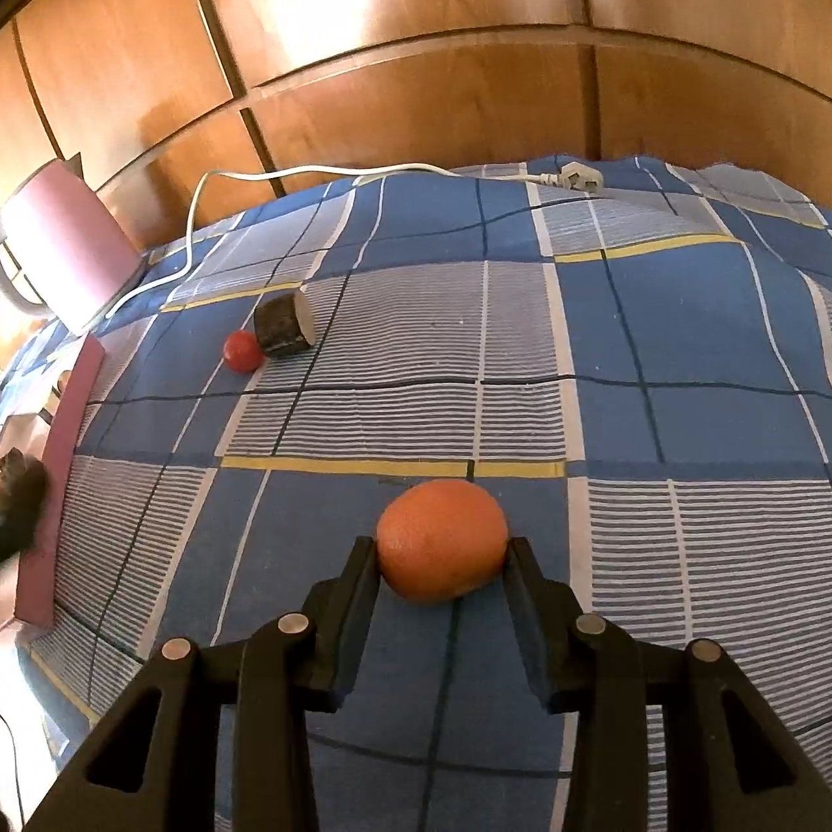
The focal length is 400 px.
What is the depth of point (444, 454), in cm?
16.1
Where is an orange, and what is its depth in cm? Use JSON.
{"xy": [443, 531], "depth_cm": 10.5}
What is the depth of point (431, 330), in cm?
20.7
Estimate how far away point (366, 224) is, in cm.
30.0
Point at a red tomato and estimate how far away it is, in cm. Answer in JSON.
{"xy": [241, 351], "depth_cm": 20.7}
